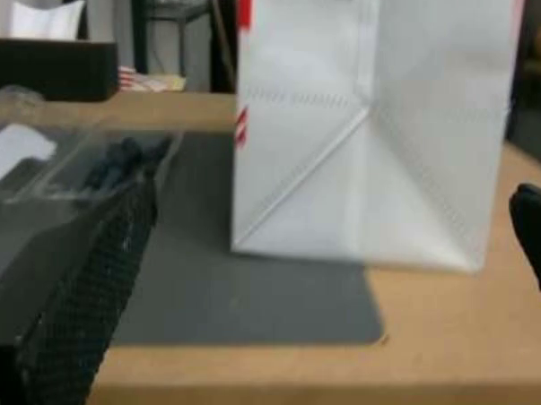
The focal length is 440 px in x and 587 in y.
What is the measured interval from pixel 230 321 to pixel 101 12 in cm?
109.2

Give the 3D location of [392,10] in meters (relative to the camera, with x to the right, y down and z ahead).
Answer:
(0.084, -0.100, 0.295)

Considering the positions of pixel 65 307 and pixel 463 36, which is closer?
pixel 65 307

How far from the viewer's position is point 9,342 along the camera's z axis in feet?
0.220

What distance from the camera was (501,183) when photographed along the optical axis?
0.490 meters

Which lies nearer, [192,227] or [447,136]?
[447,136]

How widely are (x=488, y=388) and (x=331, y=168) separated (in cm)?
14.9

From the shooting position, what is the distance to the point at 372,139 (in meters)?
0.316

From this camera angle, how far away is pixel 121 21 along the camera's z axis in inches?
55.93

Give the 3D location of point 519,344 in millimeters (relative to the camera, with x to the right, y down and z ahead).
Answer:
(152, 65, 261)

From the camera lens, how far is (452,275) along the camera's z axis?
1.063 feet

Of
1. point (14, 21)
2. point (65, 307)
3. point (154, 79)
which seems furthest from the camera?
point (154, 79)

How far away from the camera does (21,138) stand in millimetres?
481

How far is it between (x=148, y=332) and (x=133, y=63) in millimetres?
1332

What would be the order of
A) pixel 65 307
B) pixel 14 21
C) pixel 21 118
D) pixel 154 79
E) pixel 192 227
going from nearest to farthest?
pixel 65 307, pixel 192 227, pixel 21 118, pixel 14 21, pixel 154 79

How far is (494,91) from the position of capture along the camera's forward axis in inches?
11.46

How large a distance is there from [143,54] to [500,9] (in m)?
1.364

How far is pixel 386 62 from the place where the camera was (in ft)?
0.993

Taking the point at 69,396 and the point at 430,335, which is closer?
the point at 69,396

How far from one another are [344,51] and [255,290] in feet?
0.459

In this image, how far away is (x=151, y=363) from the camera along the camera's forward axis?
0.246 metres

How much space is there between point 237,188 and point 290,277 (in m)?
0.063

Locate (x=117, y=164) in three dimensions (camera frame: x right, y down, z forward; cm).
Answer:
(-16.3, -3.1, 47.1)
